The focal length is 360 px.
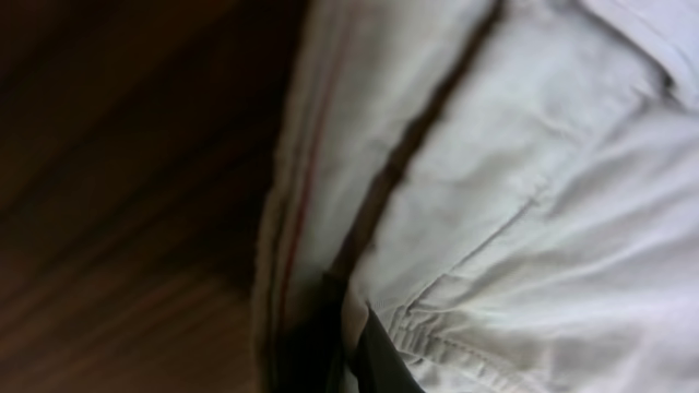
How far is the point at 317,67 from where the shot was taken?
0.07m

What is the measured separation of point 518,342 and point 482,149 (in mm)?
90

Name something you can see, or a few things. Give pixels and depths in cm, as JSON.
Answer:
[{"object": "beige fabric", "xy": [524, 218], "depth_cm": 11.0}]

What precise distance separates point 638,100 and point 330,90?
0.277 feet

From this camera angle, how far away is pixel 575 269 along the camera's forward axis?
12.6 centimetres

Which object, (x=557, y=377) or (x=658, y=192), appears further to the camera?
(x=557, y=377)

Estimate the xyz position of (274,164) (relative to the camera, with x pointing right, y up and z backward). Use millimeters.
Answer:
(-18, 8, -84)

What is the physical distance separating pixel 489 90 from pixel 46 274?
118 millimetres

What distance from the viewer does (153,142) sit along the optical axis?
7.4 cm

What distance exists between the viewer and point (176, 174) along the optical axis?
0.08 meters

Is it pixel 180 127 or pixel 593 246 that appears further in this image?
pixel 593 246

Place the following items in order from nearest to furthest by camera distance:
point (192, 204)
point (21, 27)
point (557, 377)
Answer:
point (21, 27)
point (192, 204)
point (557, 377)

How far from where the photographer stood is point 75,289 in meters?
0.09

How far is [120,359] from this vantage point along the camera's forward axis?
10.5 centimetres

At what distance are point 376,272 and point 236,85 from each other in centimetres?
6.5

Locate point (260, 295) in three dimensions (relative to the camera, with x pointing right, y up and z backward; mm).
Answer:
(-26, -28, -101)

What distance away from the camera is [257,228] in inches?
3.58

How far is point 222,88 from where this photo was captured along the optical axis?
0.239ft
